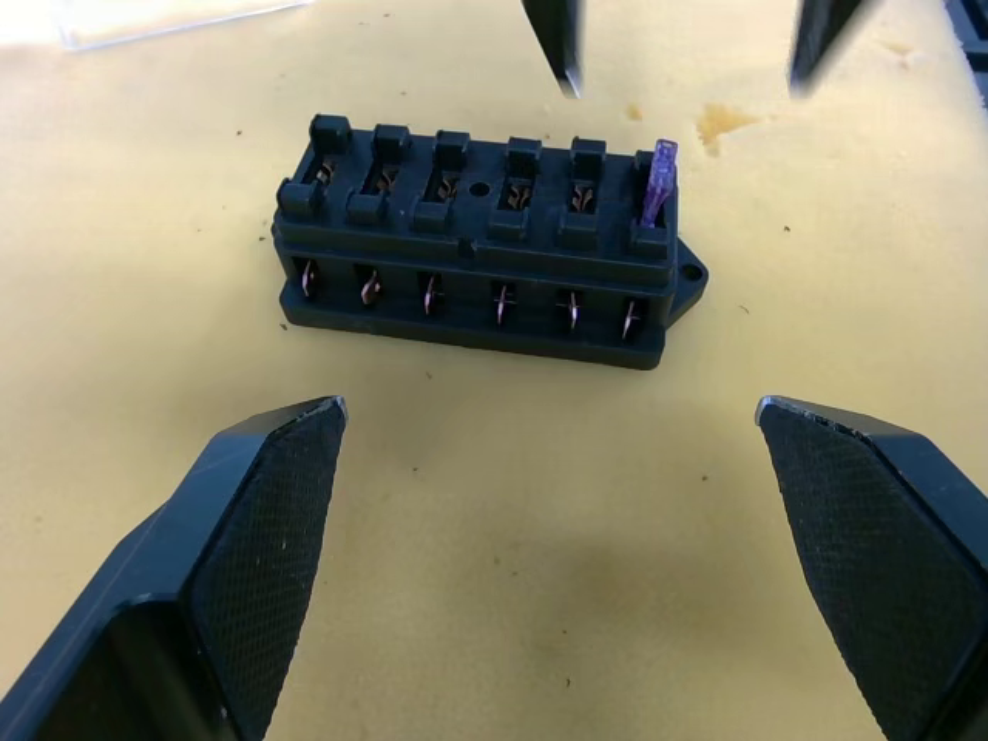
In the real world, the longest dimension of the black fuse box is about 99 mm.
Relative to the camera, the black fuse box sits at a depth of 129 mm.
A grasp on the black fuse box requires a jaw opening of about 50 mm.
